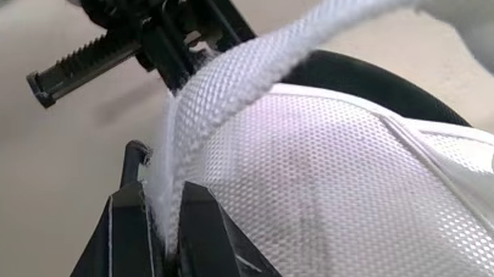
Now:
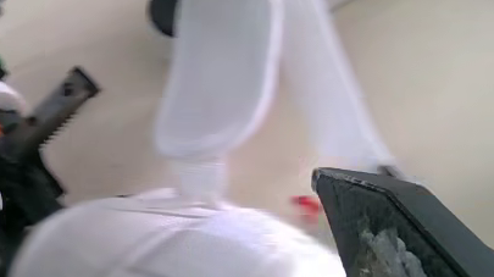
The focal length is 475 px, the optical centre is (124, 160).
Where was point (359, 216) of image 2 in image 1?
on the gripper
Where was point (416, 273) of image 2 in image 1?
on the gripper
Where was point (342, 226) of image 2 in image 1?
on the gripper
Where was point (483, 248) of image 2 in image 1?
on the gripper
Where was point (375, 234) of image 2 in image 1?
on the gripper
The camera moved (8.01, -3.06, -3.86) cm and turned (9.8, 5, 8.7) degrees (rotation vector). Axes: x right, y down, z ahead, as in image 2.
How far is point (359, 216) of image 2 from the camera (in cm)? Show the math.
Match in image 1: it moves with the camera, so can't triangulate
Depth by eye ≈ 8.4 cm
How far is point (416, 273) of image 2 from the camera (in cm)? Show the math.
Match in image 1: it moves with the camera, so can't triangulate
Depth by eye ≈ 6.7 cm
